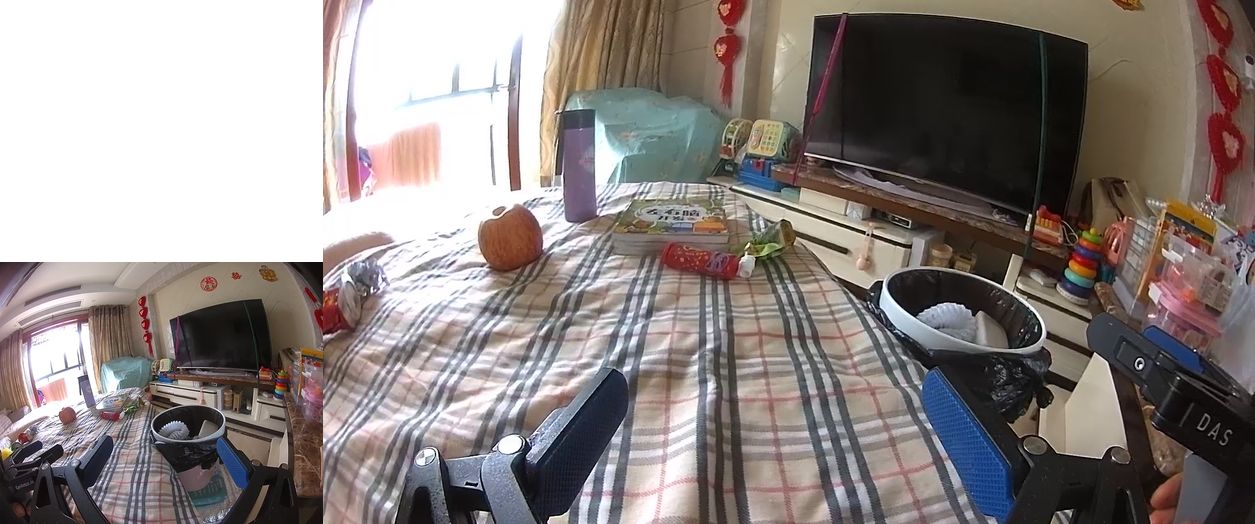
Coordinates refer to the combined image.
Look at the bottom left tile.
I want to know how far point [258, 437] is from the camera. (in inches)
31.3 in
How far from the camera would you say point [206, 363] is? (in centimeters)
134.1 cm
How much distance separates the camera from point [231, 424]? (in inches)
42.1 in
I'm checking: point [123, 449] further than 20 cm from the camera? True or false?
true
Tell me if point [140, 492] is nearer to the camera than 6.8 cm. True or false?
false
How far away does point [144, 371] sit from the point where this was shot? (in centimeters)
197.7 cm
